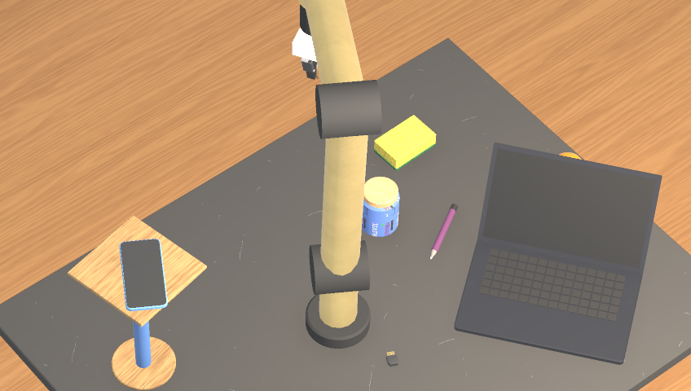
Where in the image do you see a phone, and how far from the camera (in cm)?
[143,274], 458.0 cm

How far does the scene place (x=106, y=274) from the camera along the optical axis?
180.71 inches

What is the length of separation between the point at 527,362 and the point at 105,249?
827 millimetres

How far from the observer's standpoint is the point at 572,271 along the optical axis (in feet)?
16.293

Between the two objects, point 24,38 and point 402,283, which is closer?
point 402,283

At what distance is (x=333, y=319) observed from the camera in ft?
15.829

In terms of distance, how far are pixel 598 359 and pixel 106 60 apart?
1.977m

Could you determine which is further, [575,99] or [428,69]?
[575,99]

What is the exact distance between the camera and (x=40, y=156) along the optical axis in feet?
20.303

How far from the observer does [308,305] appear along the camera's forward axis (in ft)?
16.003

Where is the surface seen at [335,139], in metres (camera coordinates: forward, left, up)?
(4.371, 0.017, 0.094)

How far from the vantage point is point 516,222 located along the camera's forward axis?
4985 millimetres

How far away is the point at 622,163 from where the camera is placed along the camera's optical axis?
6213 millimetres

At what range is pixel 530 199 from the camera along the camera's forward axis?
4.965 metres

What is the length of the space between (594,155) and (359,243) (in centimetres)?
166.2

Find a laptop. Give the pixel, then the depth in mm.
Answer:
(559,253), 4988 mm

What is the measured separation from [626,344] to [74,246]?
1.644 meters

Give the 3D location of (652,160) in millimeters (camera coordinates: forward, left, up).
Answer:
(6220, -735, 83)

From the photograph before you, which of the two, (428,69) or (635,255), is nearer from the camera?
(635,255)
